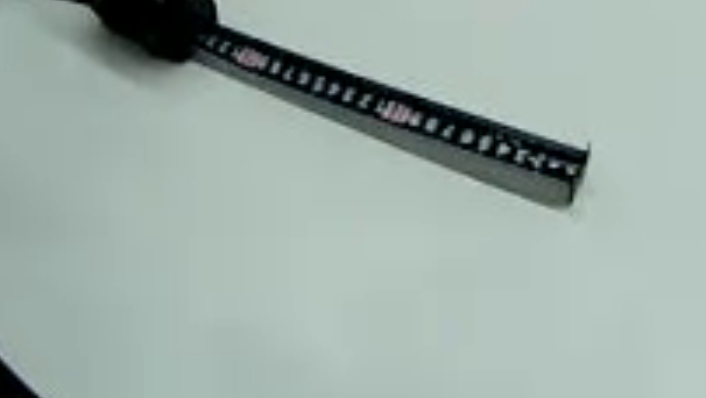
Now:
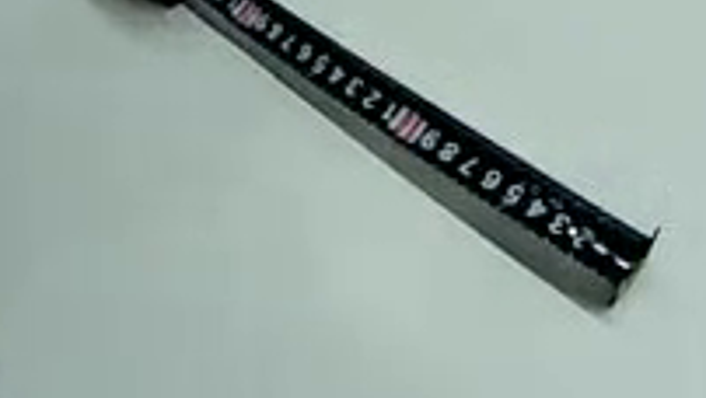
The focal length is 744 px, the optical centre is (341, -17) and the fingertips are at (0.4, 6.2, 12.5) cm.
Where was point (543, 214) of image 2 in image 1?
[509, 152]
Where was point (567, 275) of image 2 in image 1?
[534, 189]
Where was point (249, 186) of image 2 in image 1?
[275, 189]
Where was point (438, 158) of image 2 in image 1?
[425, 130]
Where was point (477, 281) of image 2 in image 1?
[471, 207]
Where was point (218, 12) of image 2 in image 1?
[223, 60]
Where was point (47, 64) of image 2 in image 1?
[75, 118]
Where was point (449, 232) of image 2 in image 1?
[439, 182]
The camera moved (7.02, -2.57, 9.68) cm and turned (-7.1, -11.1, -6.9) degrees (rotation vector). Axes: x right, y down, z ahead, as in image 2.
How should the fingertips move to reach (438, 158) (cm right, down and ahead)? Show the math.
Match in image 1: (425, 130)
Lens distortion: small
Corrected for the turn = (425, 130) rotated by (7.1, 11.1, 6.9) degrees = (560, 58)
Parallax in x = 560 - 438 = 122 px
Pixels from centre = 560 - 341 = 219 px
Depth = (focal length * move right - pixels from centre * move ahead) / parallax = (744 * 7.02 - 219 * 9.68) / 122 = (5222.88 - 2119.92) / 122 = 3102.96 / 122 = 25.4 cm
Right of the camera: about 3.4 cm
Down from the camera: about 6.1 cm
From the fingertips = (right, down, depth) - fingertips = (3.4, 6.1, 25.4) - (0.4, 6.2, 12.5) = (3.0, -0.1, 12.9) cm
Between the fingers? no
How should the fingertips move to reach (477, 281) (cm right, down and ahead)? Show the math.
Match in image 1: (471, 207)
Lens distortion: large, but it has little effect on this depth
Corrected for the turn = (471, 207) rotated by (7.1, 11.1, 6.9) degrees = (596, 141)
Parallax in y = 141 - 281 = -140 px
Pixels from centre = 141 - (-17) = 158 px
Depth = (focal length * move down - pixels from centre * move ahead) / parallax = (744 * (-2.57) - 158 * 9.68) / (-140) = (-1912.08 - 1529.44) / (-140) = -3441.52 / (-140) = 24.6 cm
Right of the camera: about 4.8 cm
Down from the camera: about 10.6 cm
From the fingertips = (right, down, depth) - fingertips = (4.8, 10.6, 24.6) - (0.4, 6.2, 12.5) = (4.4, 4.4, 12.1) cm
Between the fingers? no
